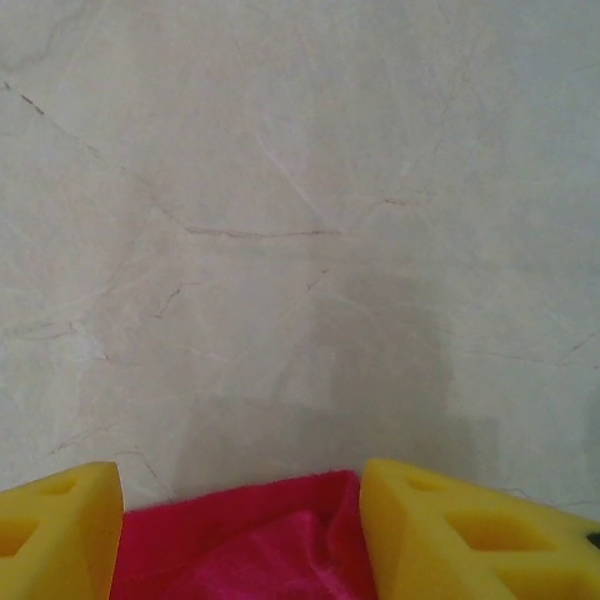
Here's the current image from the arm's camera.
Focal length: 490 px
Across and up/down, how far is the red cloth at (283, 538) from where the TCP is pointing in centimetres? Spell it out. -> Right: one centimetre, then down: two centimetres.
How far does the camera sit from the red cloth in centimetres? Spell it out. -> Eleven centimetres.
